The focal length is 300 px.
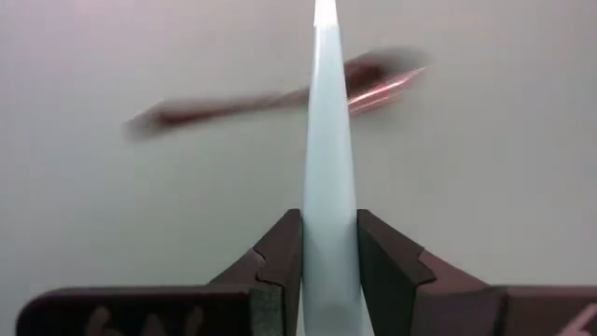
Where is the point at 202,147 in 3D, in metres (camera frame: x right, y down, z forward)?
(-0.063, -0.015, 0.192)

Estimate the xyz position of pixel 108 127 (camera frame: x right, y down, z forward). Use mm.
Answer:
(-122, -28, 191)

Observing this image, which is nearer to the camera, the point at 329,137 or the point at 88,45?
the point at 329,137

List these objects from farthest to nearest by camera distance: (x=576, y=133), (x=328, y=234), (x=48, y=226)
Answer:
(x=576, y=133) > (x=48, y=226) > (x=328, y=234)

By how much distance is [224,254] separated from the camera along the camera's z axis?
17.9 cm

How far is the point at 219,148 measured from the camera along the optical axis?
0.193m

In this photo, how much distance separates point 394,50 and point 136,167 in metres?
0.191

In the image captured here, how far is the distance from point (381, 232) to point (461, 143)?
15.1 centimetres

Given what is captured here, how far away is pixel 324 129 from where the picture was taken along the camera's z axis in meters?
0.109

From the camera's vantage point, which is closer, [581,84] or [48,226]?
[48,226]

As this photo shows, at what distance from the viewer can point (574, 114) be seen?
21.5 centimetres

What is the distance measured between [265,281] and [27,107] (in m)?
0.220

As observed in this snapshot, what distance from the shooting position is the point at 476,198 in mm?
197

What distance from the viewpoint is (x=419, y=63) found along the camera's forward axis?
215mm

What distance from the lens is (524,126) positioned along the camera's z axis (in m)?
0.210

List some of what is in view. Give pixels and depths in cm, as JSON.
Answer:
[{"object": "pale spoon handle", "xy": [326, 168], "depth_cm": 10.2}]

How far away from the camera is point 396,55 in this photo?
0.707 feet

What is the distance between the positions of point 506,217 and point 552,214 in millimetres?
33
